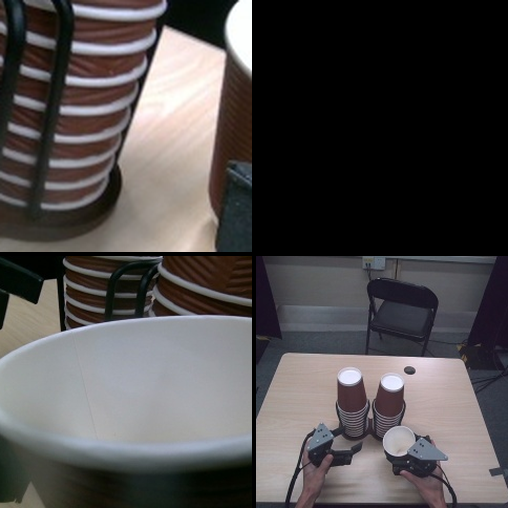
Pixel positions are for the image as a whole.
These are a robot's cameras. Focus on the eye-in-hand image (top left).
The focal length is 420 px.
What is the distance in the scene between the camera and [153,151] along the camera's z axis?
312 mm

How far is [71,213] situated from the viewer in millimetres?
217

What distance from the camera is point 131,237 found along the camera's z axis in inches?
9.16

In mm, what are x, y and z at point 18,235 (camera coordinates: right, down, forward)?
(-53, 55, 204)

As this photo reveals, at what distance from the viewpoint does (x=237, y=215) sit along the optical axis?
9.9cm

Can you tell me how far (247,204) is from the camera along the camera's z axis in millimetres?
96

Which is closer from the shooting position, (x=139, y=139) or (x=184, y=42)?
(x=139, y=139)

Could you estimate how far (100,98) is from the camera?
187 mm

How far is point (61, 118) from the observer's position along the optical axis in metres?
0.184

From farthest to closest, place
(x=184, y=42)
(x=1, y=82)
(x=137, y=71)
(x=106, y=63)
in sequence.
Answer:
(x=184, y=42) > (x=137, y=71) > (x=106, y=63) > (x=1, y=82)

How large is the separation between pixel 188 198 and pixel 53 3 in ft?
0.548

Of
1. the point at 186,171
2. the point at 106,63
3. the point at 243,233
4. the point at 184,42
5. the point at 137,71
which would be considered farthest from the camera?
the point at 184,42

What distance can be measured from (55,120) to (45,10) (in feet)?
0.144

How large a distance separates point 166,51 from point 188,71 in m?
0.046

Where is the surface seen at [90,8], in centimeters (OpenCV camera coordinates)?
(-1.4, -4.3, 16.2)

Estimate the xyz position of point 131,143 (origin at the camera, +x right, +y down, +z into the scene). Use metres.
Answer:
(0.003, 0.013, 0.312)

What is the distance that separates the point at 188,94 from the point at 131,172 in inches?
5.62

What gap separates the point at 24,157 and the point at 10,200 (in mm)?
29

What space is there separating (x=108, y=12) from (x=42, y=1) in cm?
2.5

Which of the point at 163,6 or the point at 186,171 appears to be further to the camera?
the point at 186,171

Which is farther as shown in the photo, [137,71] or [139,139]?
[139,139]

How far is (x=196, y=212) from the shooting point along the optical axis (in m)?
0.267

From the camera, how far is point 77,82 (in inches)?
6.89
